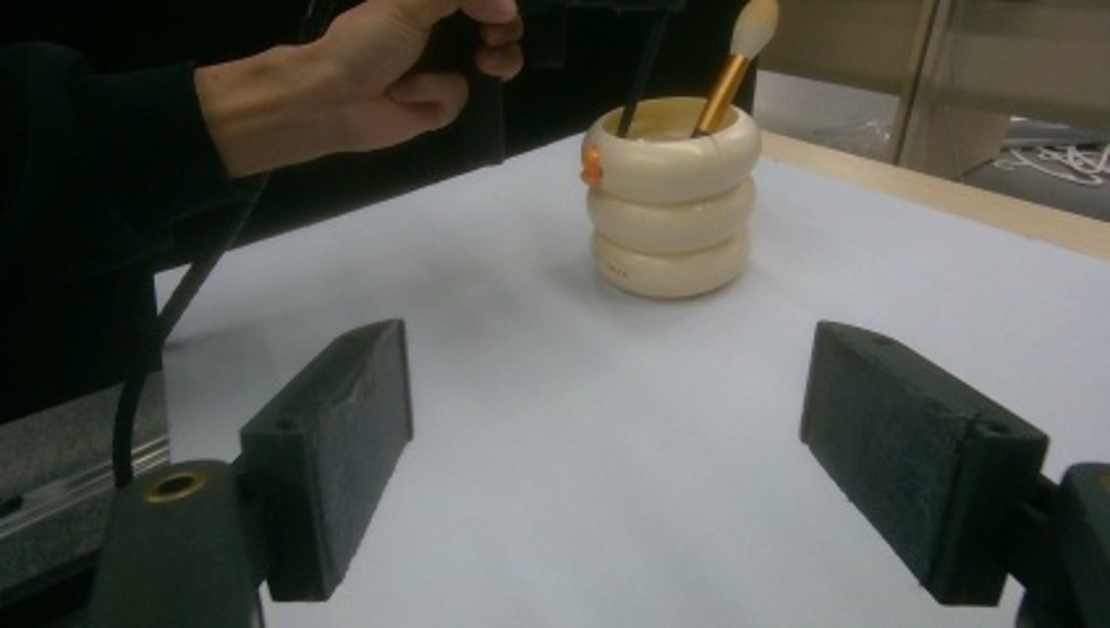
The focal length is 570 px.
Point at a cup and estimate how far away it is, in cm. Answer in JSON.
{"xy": [668, 179], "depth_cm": 30.4}
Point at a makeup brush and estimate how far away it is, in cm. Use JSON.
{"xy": [744, 45], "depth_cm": 32.5}
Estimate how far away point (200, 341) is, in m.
0.377
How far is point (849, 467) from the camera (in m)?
0.086
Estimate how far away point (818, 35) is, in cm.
161.5
